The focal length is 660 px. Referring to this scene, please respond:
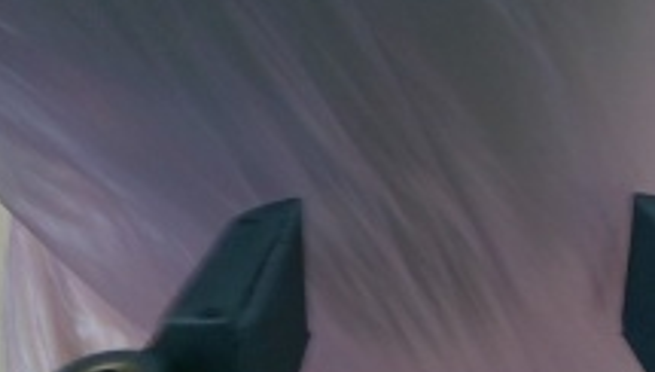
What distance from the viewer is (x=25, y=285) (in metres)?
0.257

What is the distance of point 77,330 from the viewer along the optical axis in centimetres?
24.0

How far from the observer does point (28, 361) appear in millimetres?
234

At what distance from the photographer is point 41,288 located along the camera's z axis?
0.837 ft

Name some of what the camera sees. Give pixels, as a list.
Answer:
- blurred pink bag (409, 62)

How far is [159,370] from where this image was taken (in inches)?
2.80

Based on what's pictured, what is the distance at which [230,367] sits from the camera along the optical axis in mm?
74

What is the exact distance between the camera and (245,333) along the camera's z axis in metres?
0.075
